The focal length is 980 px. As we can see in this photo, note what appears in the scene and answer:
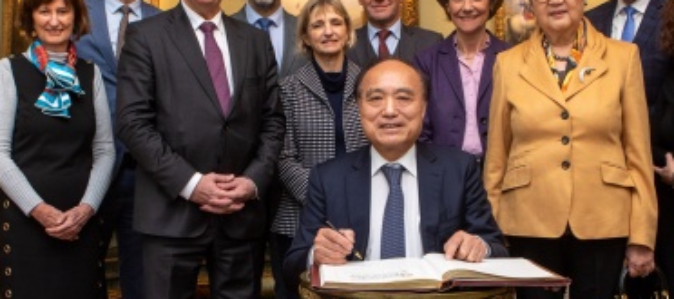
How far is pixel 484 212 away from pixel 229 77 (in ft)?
4.06

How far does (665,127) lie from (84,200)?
2.24 meters

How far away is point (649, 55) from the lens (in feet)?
13.1

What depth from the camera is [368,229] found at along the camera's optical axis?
10.1 ft

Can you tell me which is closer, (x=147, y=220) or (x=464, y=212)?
(x=464, y=212)

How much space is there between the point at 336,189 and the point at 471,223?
1.46 ft

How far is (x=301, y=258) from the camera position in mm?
3024

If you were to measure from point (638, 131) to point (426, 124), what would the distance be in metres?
0.88

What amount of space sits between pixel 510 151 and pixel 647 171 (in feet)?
1.58

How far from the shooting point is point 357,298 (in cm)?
258

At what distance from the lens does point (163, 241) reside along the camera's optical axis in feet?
12.2

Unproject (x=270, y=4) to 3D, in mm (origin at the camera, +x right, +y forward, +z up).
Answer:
(-332, 4918, 726)

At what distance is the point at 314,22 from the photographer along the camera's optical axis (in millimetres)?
3963

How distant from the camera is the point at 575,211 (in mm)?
3385

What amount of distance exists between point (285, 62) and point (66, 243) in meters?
1.52

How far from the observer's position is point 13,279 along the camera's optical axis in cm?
367

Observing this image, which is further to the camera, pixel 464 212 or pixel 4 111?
pixel 4 111

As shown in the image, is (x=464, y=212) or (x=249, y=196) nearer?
(x=464, y=212)

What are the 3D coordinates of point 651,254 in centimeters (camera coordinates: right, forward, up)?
(110, 342, -37)

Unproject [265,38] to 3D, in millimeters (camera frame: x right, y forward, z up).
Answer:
(-294, 4015, 452)

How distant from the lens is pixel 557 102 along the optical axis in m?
3.42
